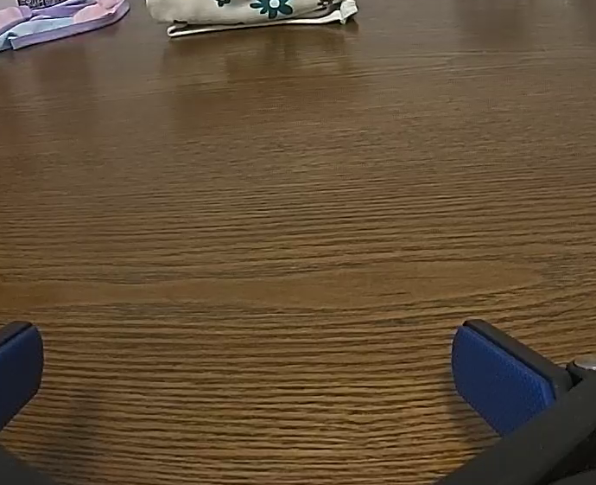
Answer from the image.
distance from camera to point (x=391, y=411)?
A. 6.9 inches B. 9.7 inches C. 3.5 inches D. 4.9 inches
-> A. 6.9 inches
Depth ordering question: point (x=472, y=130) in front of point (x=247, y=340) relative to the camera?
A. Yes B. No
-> B. No
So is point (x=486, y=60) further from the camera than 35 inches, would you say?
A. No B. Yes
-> A. No
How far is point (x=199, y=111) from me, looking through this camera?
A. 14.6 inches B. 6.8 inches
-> A. 14.6 inches
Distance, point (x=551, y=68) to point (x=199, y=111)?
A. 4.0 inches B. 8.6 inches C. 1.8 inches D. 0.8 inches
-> B. 8.6 inches
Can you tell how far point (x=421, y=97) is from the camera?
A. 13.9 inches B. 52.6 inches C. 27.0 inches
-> A. 13.9 inches
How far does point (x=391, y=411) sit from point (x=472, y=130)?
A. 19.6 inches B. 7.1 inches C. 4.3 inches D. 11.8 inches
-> B. 7.1 inches
